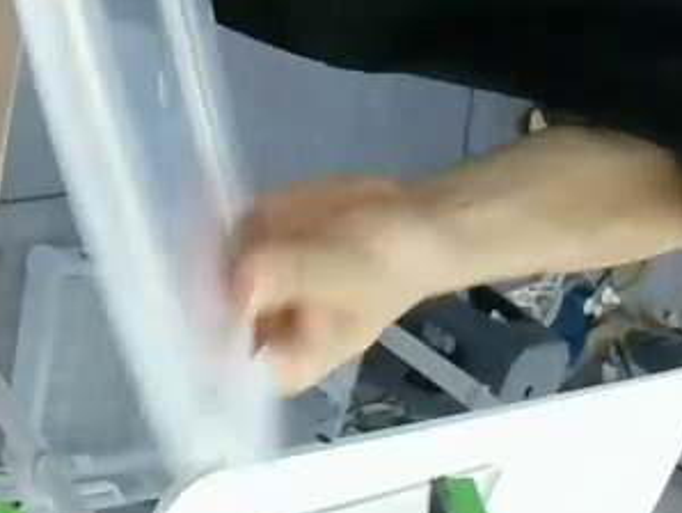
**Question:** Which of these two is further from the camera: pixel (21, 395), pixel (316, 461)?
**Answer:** Pixel (21, 395).

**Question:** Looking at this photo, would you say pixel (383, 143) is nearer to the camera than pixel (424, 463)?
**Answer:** No.

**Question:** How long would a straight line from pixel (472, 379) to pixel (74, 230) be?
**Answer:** About 0.92 meters apart.

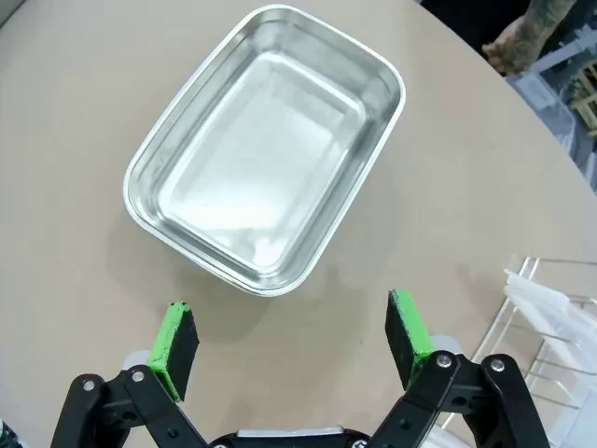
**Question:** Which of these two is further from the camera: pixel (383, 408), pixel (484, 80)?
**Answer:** Pixel (484, 80).

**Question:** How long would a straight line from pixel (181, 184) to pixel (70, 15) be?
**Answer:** About 0.23 meters apart.

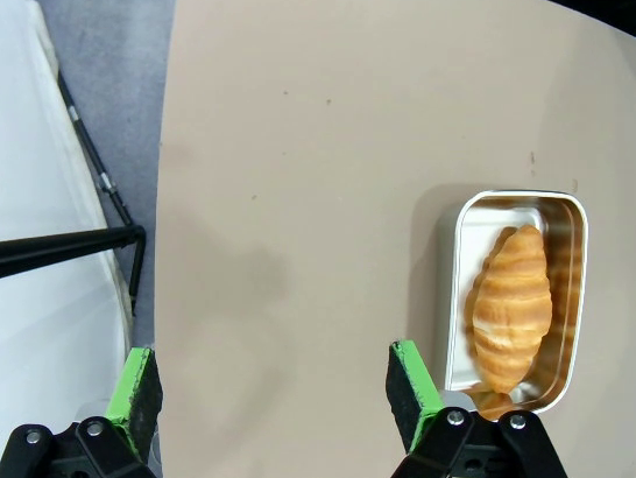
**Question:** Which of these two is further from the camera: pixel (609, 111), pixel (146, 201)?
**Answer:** Pixel (146, 201).

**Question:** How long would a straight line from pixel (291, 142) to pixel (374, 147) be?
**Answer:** About 0.07 meters apart.

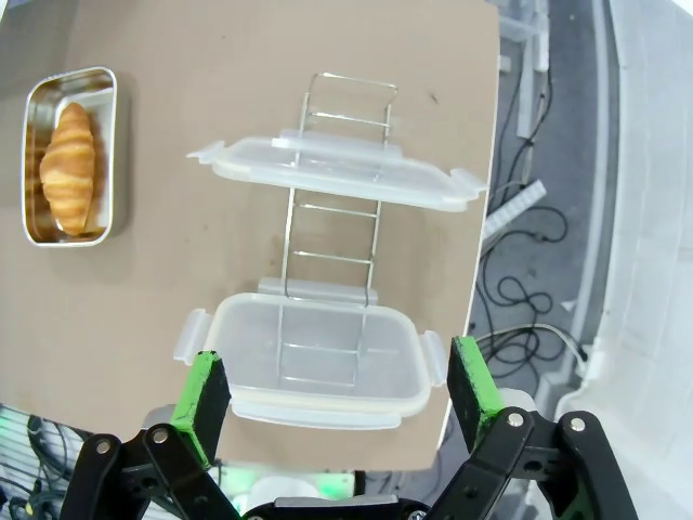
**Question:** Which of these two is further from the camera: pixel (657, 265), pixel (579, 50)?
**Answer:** Pixel (579, 50).

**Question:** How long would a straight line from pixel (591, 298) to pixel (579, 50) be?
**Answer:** About 1.04 meters apart.

